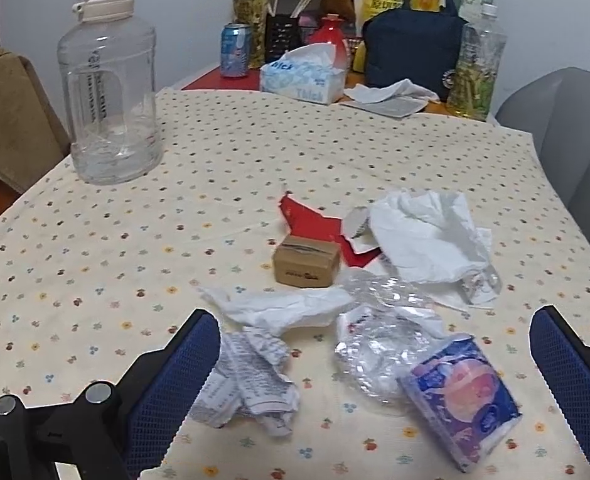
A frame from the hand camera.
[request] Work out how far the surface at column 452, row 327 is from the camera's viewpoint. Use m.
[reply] Maybe 0.271 meters.
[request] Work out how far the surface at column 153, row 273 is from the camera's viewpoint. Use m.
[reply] Maybe 0.309 meters.
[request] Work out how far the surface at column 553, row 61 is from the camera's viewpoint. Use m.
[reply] Maybe 0.886 meters.
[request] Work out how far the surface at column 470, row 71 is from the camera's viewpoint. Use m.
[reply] Maybe 0.614 meters.
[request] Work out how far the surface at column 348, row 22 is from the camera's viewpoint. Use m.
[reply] Maybe 0.897 meters.
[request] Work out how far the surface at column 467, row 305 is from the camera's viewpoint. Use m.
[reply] Maybe 0.286 meters.
